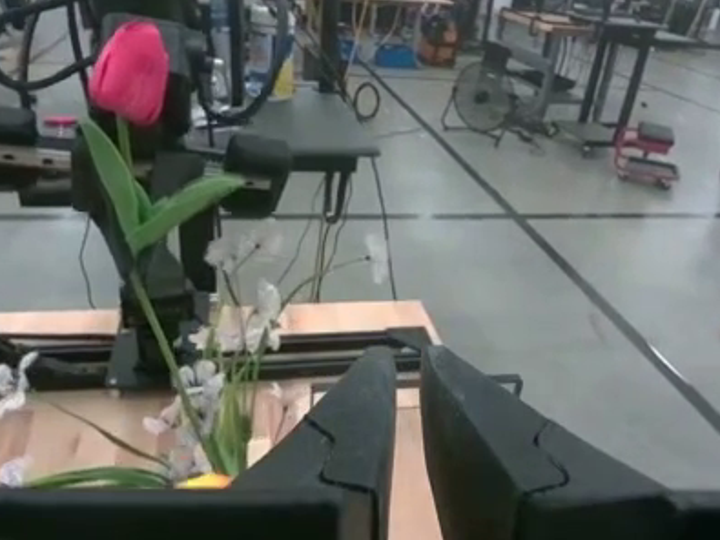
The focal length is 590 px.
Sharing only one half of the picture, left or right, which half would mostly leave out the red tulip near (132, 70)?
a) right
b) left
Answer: a)
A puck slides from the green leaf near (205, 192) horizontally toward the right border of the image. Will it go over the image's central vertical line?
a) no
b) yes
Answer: b)
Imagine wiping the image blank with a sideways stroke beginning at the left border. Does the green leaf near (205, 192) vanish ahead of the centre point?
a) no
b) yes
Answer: b)
